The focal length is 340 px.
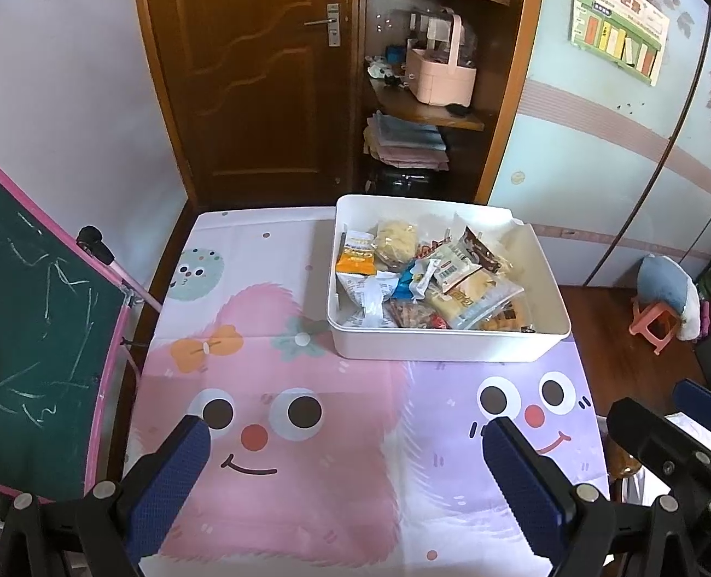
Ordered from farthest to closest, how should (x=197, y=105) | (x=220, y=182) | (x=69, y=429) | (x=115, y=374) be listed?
(x=220, y=182)
(x=197, y=105)
(x=115, y=374)
(x=69, y=429)

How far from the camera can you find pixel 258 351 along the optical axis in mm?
439

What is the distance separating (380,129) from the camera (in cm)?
123.7

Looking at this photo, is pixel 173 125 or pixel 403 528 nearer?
pixel 403 528

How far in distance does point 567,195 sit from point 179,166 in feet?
5.750

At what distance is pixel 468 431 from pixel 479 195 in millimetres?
839

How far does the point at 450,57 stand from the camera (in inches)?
31.44

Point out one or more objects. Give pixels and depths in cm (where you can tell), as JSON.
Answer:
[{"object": "wooden door", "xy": [257, 64], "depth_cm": 113.3}, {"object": "white plastic bin", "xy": [446, 348], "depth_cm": 40.2}, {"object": "green chalkboard", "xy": [0, 305]}, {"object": "pink stool", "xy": [653, 327]}]

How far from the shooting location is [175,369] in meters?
0.415

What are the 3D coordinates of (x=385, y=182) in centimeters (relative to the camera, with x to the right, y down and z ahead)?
(11.7, -41.2, 126.1)

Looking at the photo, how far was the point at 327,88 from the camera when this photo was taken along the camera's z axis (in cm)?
124.4

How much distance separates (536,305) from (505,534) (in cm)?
32.6

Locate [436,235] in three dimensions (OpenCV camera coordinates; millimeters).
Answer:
(140, -94, 567)

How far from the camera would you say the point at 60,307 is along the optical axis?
1.503 ft

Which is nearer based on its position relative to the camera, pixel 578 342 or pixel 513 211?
pixel 513 211

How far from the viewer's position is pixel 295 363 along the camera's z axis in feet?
1.411

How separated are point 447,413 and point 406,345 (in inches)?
4.10

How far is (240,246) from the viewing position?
0.565 meters
